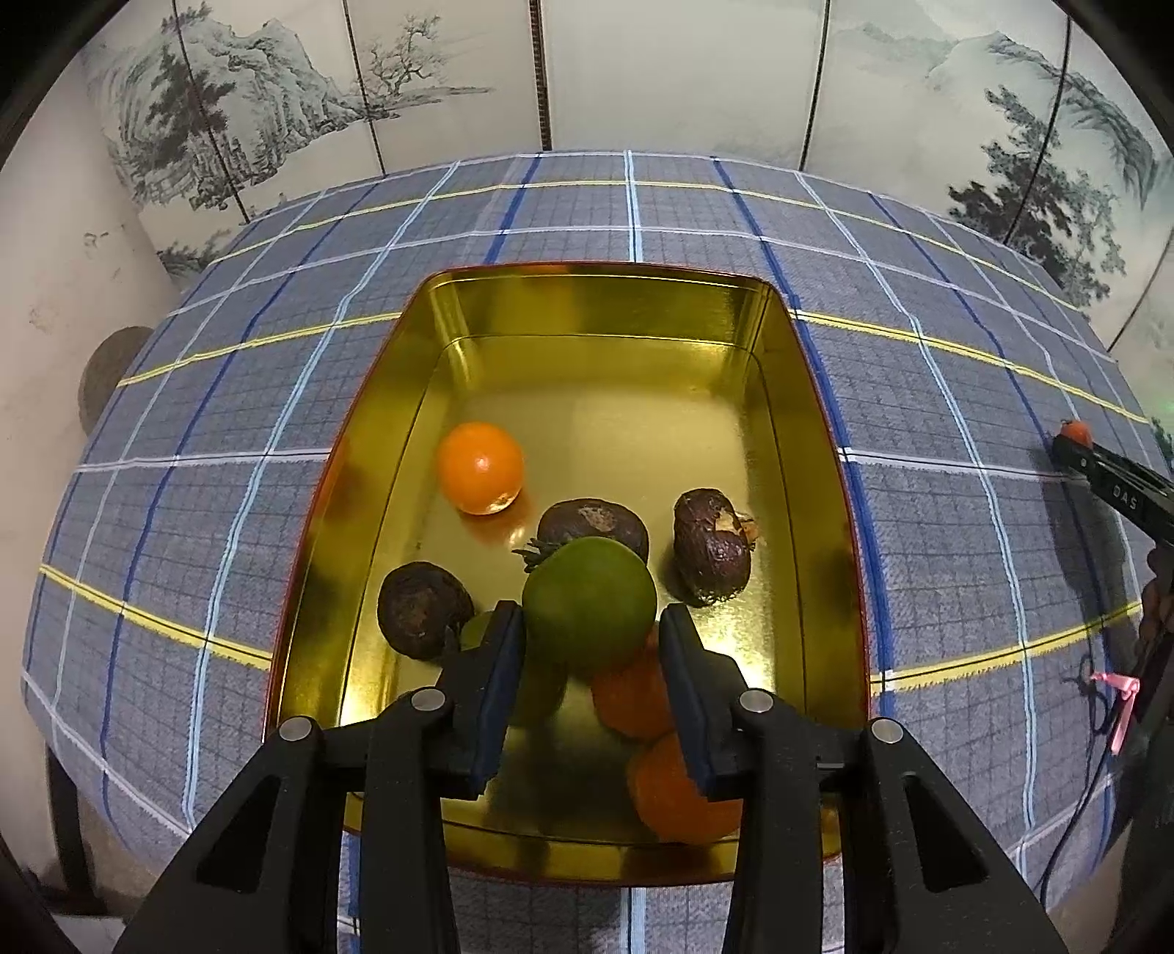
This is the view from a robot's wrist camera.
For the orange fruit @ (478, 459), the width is 3 cm.
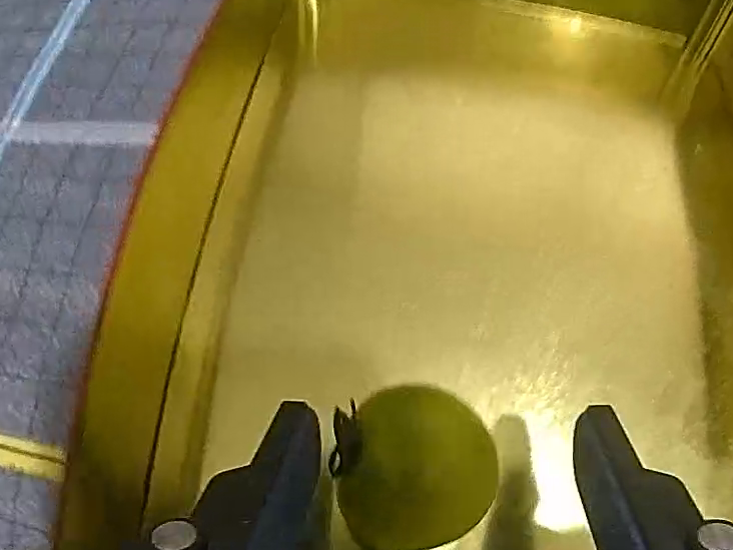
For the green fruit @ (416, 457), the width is 3 cm.
